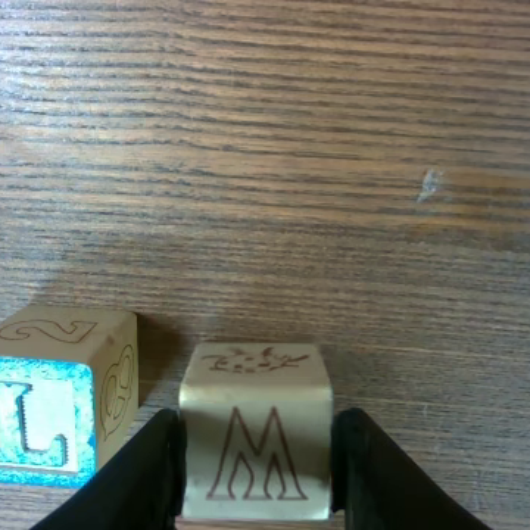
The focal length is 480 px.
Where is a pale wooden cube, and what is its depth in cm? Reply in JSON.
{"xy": [255, 395], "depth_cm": 9.4}
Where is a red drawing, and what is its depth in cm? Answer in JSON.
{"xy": [268, 458], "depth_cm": 9.4}
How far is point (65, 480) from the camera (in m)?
0.101
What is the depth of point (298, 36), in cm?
10.5
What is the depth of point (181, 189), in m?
0.115
